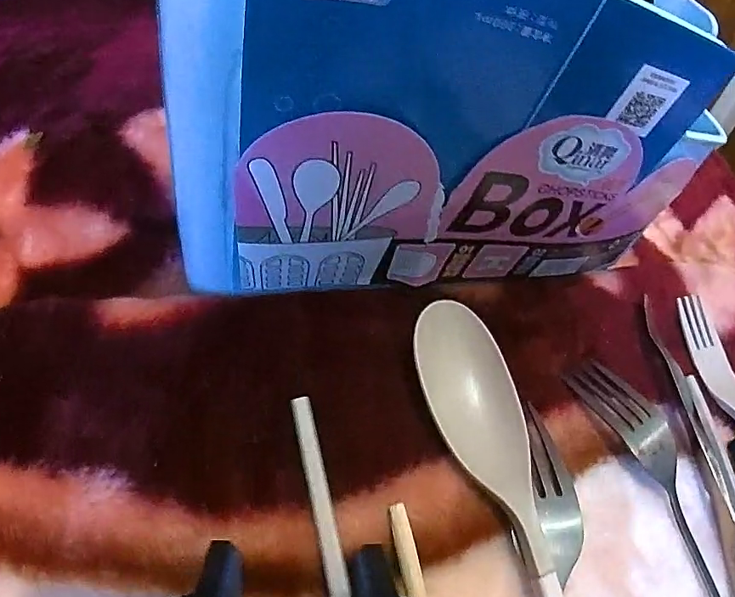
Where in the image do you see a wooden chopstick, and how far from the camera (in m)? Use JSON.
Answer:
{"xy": [406, 547], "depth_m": 0.117}

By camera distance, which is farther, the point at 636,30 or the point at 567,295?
the point at 567,295

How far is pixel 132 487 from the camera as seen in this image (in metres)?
0.111

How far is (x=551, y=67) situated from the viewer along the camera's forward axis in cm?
10.3

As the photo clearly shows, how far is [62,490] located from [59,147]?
0.477 feet

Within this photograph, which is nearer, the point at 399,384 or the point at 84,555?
the point at 84,555

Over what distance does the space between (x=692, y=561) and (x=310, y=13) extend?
0.612ft

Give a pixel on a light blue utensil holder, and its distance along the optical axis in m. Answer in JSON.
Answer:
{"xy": [202, 96], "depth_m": 0.103}

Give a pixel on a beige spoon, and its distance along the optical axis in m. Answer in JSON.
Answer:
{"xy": [472, 385], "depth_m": 0.143}

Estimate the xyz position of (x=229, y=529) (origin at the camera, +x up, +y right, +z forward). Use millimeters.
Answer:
(-54, -32, 111)

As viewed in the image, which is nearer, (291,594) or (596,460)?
(291,594)

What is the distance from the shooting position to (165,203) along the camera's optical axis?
0.181 m

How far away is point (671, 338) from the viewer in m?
0.194

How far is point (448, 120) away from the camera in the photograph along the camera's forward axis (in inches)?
4.47

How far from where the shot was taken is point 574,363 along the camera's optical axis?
0.562ft

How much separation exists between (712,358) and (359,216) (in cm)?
16.6

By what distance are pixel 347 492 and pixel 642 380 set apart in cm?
12.1

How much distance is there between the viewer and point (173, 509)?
11.1 centimetres

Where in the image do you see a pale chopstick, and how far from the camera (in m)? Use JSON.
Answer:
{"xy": [318, 487], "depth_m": 0.120}

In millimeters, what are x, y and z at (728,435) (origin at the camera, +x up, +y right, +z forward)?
(-44, 150, 173)

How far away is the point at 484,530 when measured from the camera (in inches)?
4.97
